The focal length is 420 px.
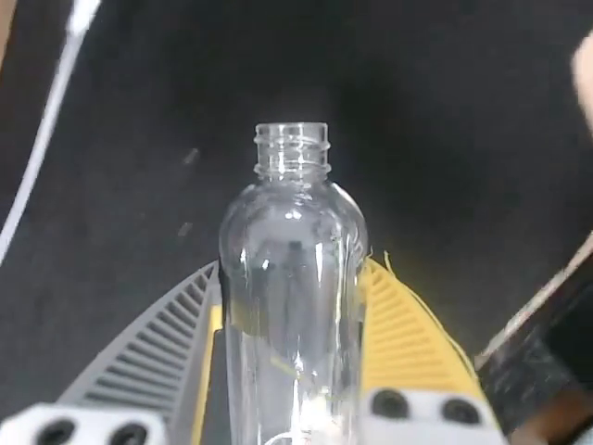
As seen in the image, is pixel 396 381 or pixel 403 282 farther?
pixel 403 282

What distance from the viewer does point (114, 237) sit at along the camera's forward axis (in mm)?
176

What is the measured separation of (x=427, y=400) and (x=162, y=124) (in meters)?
0.128

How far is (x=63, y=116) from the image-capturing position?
159 millimetres

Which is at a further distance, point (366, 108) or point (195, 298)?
point (366, 108)

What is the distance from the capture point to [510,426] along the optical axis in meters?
0.202

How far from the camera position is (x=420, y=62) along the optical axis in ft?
0.488

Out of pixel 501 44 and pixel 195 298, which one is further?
pixel 501 44

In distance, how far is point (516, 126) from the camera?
6.11 inches

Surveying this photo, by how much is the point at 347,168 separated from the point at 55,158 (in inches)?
4.49

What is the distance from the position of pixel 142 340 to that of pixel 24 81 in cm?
11.6

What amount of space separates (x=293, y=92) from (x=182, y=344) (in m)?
0.097

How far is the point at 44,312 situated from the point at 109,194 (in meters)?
0.068

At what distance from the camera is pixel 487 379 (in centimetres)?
19.3

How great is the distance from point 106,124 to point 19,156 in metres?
0.037

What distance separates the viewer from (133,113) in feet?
0.517

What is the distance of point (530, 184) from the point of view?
0.533 feet

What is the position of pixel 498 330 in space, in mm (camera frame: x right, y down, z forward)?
(93, 49, 184)

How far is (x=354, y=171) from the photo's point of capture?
0.162 m

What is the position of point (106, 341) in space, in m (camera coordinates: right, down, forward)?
(-0.082, 0.057, 0.194)

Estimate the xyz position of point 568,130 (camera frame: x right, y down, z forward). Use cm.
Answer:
(10.4, -3.2, 15.5)
